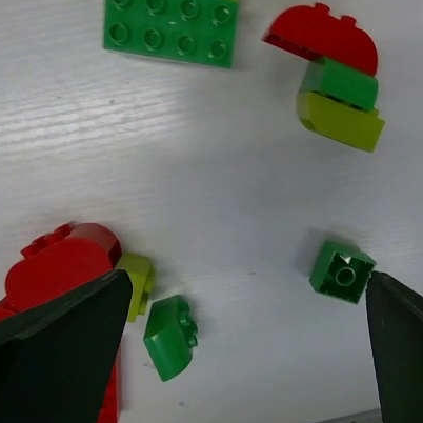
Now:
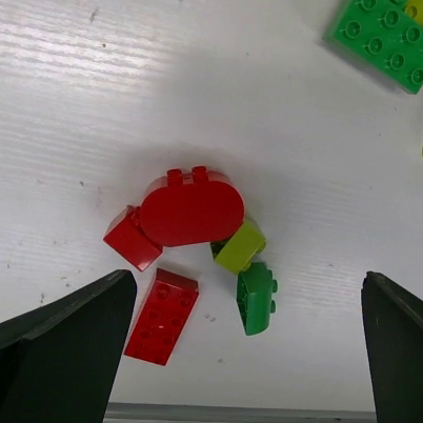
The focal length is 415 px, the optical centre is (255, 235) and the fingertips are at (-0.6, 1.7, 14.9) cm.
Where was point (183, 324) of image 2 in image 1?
[112, 384]
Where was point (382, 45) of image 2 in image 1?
[160, 34]
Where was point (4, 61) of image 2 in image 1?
out of view
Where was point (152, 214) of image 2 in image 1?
[18, 292]
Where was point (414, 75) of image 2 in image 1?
[212, 50]
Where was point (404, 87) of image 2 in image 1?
[216, 66]
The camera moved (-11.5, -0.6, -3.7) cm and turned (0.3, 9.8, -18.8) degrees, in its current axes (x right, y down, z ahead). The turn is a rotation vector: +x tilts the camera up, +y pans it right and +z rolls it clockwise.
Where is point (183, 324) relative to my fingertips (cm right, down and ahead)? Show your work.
In image 1: (112, 384)
Lens distortion: small
Without the rotation = (112, 384) rotated by (-0.3, -9.8, 18.8) degrees = (-19, 329)
Disparity in x = -19 − 183 = -202 px
Pixels from centre = -19 − 255 = -274 px
Depth = (focal length × move right − pixels from centre × move ahead) ÷ disparity = (415 × (-11.5) − (-274) × (-3.7)) ÷ (-202) = (-4772.5 − 1013.8) ÷ (-202) = -5786.3 ÷ (-202) = 28.6 cm
Right of the camera = (x − centre x) × depth ÷ focal length = (183 − 255) × 28.6 ÷ 415 = -5.0 cm
Down from the camera = (y − centre y) × depth ÷ focal length = (324 − 235) × 28.6 ÷ 415 = 6.1 cm
Offset = (right, down, depth) − fingertips = (-5.0, 6.1, 28.6) − (-0.6, 1.7, 14.9) = (-4.4, 4.4, 13.7) cm
Between the fingers? no
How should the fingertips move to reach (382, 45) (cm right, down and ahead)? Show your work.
In image 1: (160, 34)
Lens distortion: small
Without the rotation = (160, 34) rotated by (-0.3, -9.8, 18.8) degrees = (158, -4)
Disparity in x = 158 − 382 = -224 px
Pixels from centre = 158 − 255 = -97 px
Depth = (focal length × move right − pixels from centre × move ahead) ÷ disparity = (415 × (-11.5) − (-97) × (-3.7)) ÷ (-224) = (-4772.5 − 358.9) ÷ (-224) = -5131.4 ÷ (-224) = 22.9 cm
Right of the camera = (x − centre x) × depth ÷ focal length = (382 − 255) × 22.9 ÷ 415 = 7.0 cm
Down from the camera = (y − centre y) × depth ÷ focal length = (45 − 235) × 22.9 ÷ 415 = -10.5 cm
Offset = (right, down, depth) − fingertips = (7.0, -10.5, 22.9) − (-0.6, 1.7, 14.9) = (7.6, -12.2, 8.0) cm
Between the fingers? no
